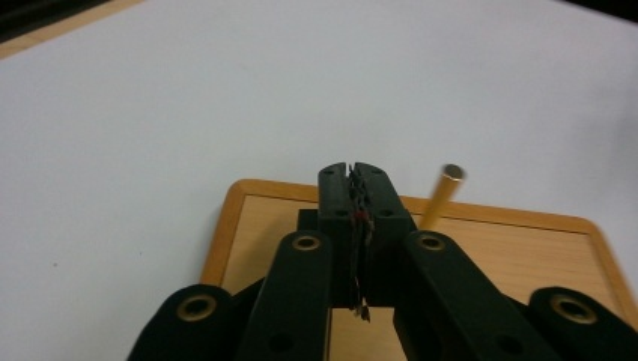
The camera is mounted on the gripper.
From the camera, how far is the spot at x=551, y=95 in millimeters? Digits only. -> 236
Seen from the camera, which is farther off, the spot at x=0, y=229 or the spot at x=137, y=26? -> spot at x=137, y=26
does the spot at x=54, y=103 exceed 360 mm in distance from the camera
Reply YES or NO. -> NO
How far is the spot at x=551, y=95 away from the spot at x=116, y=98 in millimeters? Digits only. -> 300
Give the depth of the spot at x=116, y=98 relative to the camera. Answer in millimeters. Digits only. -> 208
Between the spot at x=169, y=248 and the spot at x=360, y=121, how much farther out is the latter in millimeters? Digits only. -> 57
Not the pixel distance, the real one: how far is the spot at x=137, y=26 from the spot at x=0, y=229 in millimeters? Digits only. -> 179
